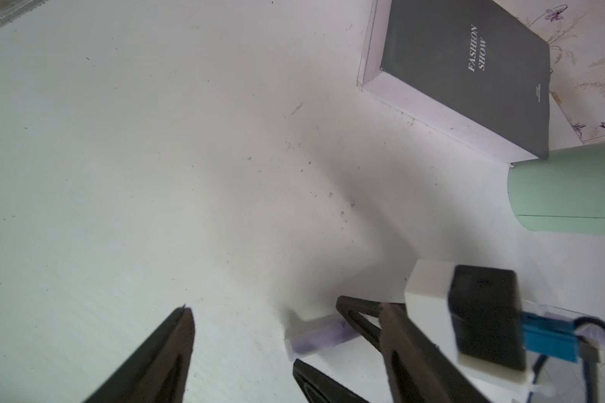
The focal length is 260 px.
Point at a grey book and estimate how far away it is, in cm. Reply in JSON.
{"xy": [456, 63], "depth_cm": 29.1}
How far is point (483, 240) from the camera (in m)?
0.334
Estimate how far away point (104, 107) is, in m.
0.202
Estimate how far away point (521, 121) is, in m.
0.323
